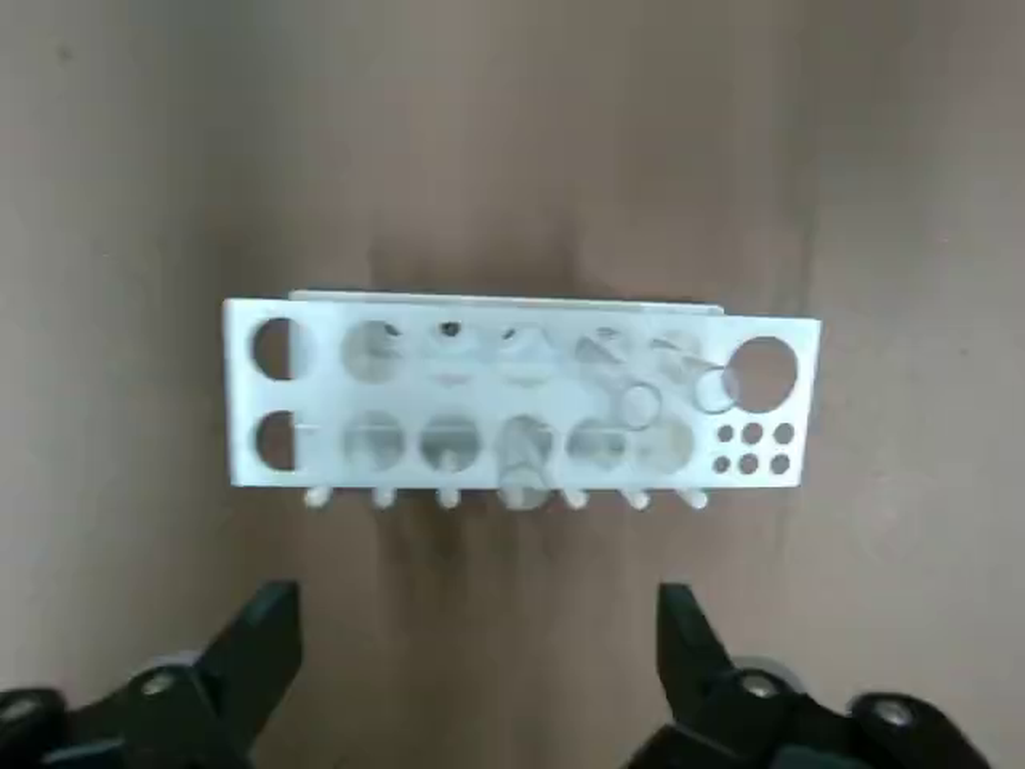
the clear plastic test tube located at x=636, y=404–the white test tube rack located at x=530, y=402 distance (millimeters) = 40
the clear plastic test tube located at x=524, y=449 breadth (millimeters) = 19
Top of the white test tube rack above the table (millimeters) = 99
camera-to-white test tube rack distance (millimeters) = 232
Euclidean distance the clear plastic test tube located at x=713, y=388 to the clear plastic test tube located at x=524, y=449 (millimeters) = 76
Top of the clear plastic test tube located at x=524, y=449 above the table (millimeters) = 94
